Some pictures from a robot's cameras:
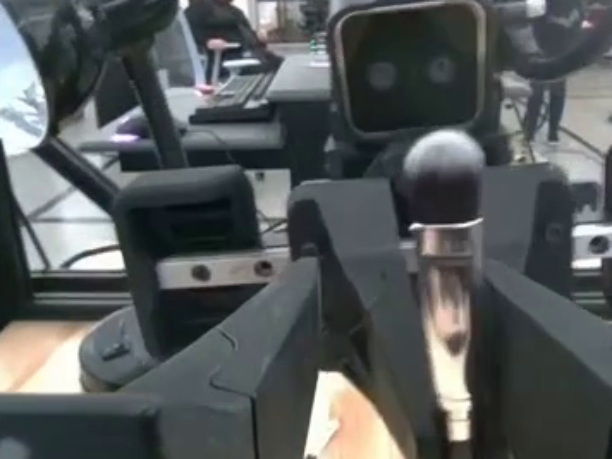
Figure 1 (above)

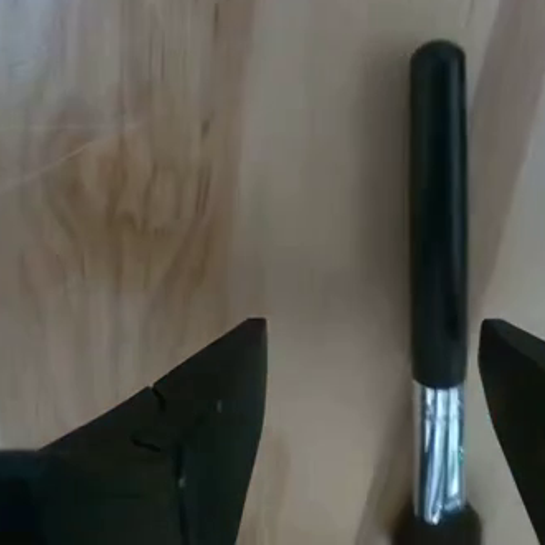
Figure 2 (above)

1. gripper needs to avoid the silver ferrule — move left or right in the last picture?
left
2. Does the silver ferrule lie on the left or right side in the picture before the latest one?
right
